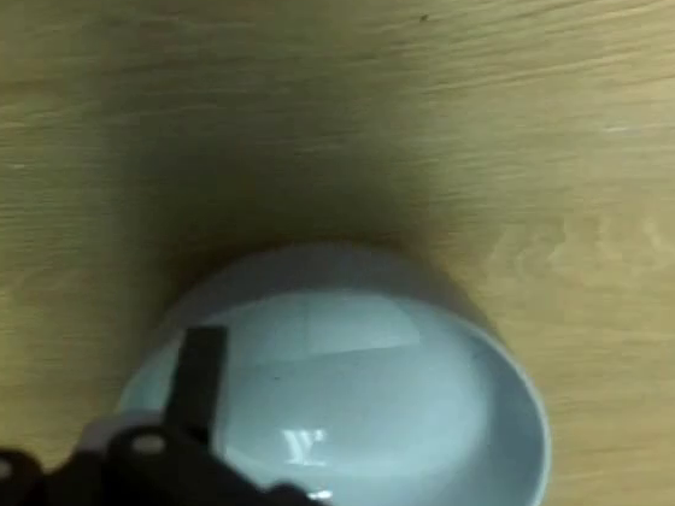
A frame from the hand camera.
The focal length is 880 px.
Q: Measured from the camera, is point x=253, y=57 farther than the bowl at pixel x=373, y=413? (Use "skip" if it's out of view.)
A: no
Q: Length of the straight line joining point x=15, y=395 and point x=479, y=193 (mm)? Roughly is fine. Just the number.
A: 226
